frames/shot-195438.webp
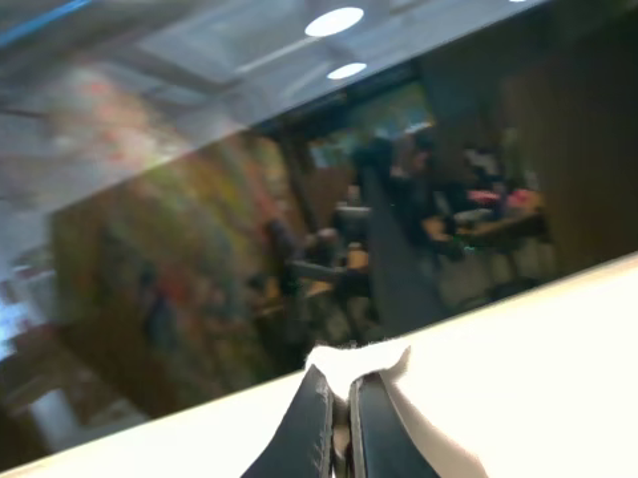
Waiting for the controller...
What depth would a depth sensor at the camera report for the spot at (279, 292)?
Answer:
80 centimeters
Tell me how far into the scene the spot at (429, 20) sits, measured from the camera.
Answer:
69 centimeters
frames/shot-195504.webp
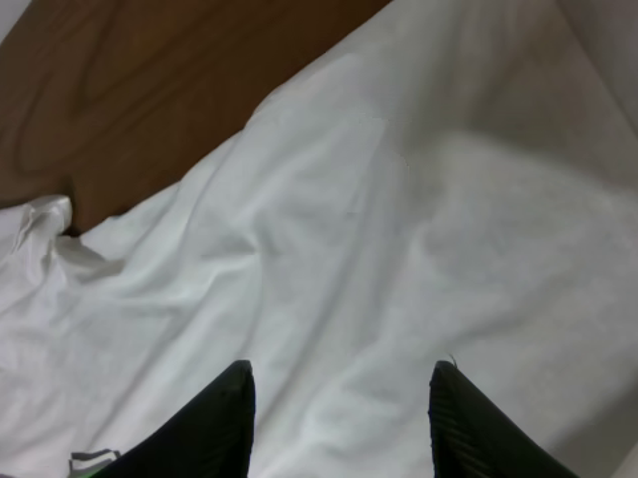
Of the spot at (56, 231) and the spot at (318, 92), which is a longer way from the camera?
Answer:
the spot at (56, 231)
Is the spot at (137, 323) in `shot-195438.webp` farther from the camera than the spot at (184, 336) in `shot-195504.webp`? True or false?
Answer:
true
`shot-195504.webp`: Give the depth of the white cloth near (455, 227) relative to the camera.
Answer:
18 centimeters
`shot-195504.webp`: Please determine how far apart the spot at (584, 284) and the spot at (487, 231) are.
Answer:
4 centimeters
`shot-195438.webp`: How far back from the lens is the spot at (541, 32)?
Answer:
67 centimeters
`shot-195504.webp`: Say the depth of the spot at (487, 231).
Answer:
18 centimeters
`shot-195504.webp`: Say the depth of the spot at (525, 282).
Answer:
17 centimeters
